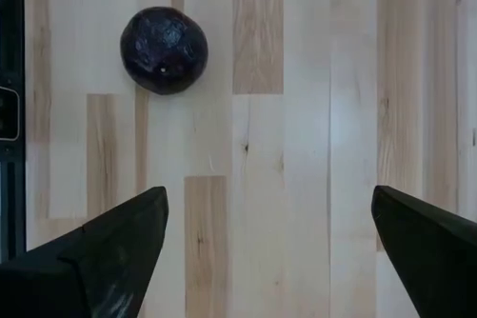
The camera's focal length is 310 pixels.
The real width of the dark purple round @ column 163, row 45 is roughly 0.062 metres.
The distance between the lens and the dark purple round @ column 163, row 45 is 0.224 metres.
